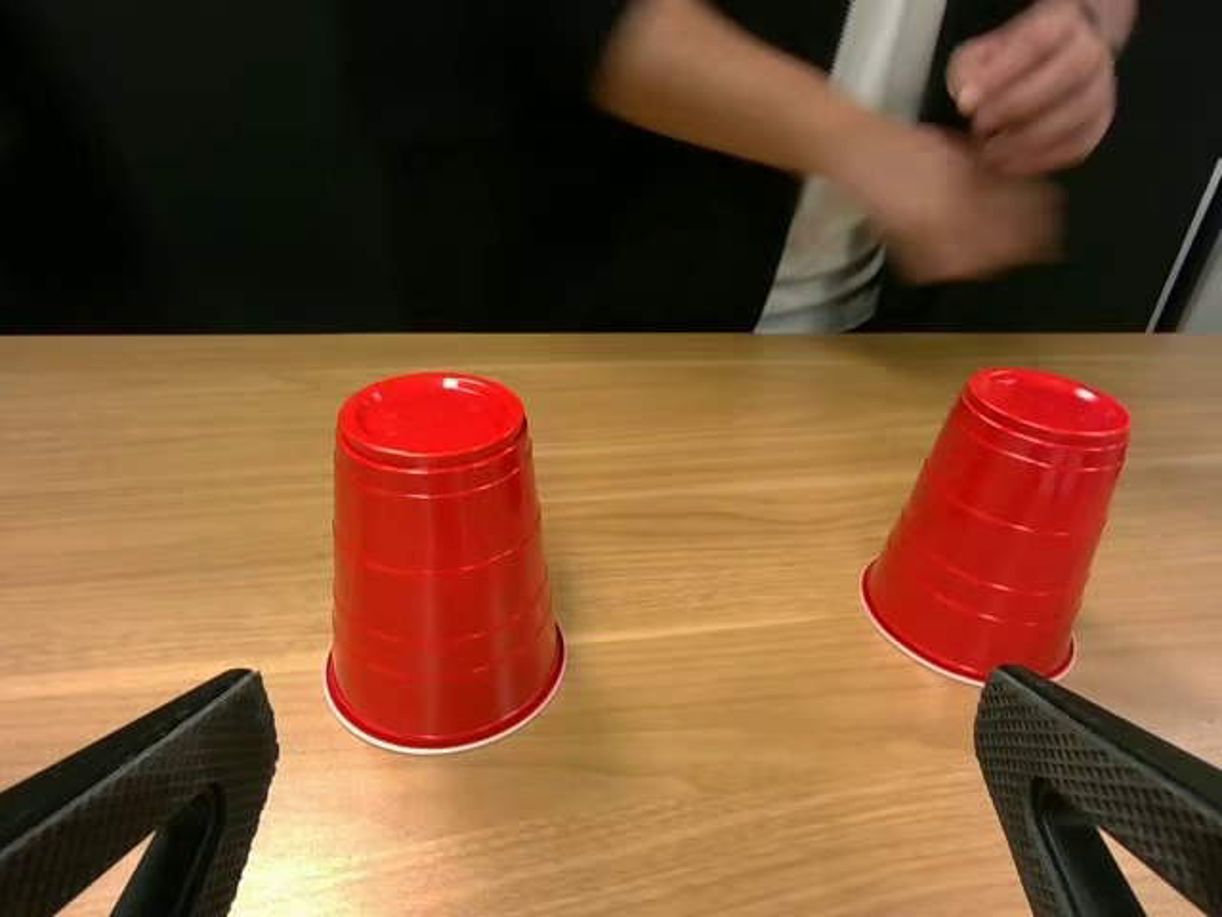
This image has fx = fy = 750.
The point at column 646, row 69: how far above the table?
8.0in
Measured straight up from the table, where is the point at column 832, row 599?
0.0in
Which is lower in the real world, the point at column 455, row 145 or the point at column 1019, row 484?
the point at column 1019, row 484
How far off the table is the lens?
9.1in
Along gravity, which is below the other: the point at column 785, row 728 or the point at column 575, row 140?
the point at column 785, row 728
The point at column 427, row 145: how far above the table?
5.3in
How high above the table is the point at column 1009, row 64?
8.9in
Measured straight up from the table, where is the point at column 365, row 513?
3.5in
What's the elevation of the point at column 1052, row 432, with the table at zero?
4.4in
